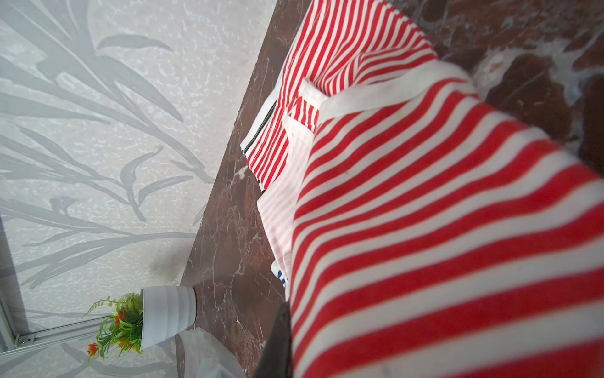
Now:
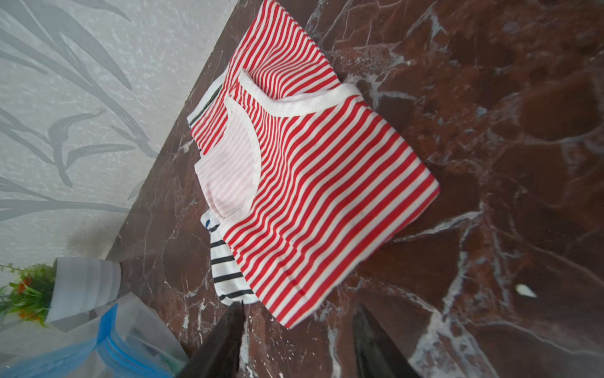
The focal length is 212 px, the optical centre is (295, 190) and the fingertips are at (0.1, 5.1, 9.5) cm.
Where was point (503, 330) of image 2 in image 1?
out of view
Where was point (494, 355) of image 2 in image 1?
out of view
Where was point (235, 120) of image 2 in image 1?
[299, 145]
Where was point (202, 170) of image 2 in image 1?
[264, 210]
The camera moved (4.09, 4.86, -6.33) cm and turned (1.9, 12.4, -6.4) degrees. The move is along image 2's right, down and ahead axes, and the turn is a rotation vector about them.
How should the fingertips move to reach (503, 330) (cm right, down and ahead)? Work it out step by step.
Same point in image 1: out of view, so can't triangulate
Estimated depth ≈ 12.6 cm
Right of the camera ≈ 12.4 cm
Down from the camera ≈ 7.8 cm
Offset = (right, down, depth) − fingertips = (12.4, 7.8, 12.6) − (0.1, 5.1, 9.5) = (12.3, 2.7, 3.1) cm
Would the fingertips close on that exact spot? no
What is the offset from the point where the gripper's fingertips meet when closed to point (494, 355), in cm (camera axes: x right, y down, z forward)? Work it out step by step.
Same point in image 1: out of view, so can't triangulate
Estimated depth ≈ 12.7 cm
Right of the camera ≈ 12.0 cm
Down from the camera ≈ 9.2 cm
Offset = (right, down, depth) − fingertips = (12.0, 9.2, 12.7) − (0.1, 5.1, 9.5) = (11.9, 4.1, 3.2) cm
Would the fingertips close on that exact spot? no
